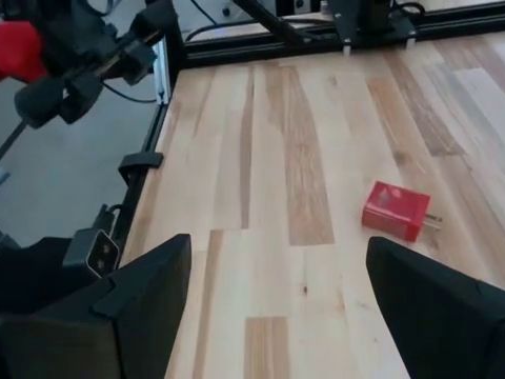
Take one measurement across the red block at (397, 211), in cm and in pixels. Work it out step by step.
Actual size ≈ 5.5 cm
Opposite edges: (367, 200), (423, 220)
Size in the image = √((423 − 367)² + (220 − 200)²) = 59 px
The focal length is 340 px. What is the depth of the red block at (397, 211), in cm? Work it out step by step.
Distance = focal length × actual size ÷ size in the image = 340 × 5.5 ÷ 59 = 31.7 cm
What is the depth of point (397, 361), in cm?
27.0
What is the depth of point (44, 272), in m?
0.656
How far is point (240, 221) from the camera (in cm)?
38.7
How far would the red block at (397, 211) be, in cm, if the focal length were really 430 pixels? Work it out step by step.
Distance = focal length × actual size ÷ size in the image = 430 × 5.5 ÷ 59 = 40.1 cm
